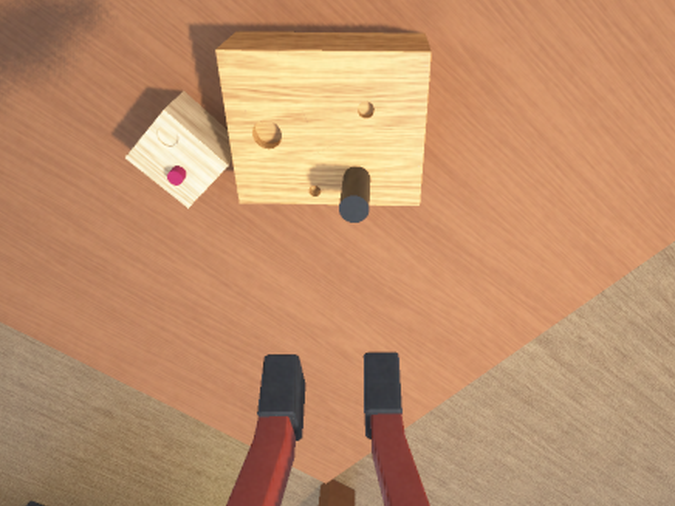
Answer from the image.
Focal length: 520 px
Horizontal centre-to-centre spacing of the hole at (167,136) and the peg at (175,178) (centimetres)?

About 3.1 centimetres

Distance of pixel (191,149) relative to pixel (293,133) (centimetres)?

About 8.9 centimetres

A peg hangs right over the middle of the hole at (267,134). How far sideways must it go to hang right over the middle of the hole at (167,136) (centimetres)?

About 8.3 centimetres

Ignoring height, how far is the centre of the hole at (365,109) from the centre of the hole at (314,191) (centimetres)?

About 7.8 centimetres

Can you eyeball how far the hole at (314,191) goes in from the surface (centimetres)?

About 1.0 centimetres

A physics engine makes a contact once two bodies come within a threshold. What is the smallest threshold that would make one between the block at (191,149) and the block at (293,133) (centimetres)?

About 0.8 centimetres

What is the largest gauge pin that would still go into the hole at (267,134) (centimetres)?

About 2.3 centimetres

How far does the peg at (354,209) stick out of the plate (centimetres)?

About 5.2 centimetres

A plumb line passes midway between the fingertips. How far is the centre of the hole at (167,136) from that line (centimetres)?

About 16.6 centimetres

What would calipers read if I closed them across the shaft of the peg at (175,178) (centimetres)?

About 1.3 centimetres

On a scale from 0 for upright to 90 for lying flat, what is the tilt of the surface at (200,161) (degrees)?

About 90°

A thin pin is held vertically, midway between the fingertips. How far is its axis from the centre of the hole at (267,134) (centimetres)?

About 8.7 centimetres

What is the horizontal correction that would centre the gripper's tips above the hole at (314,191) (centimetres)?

About 10.0 centimetres

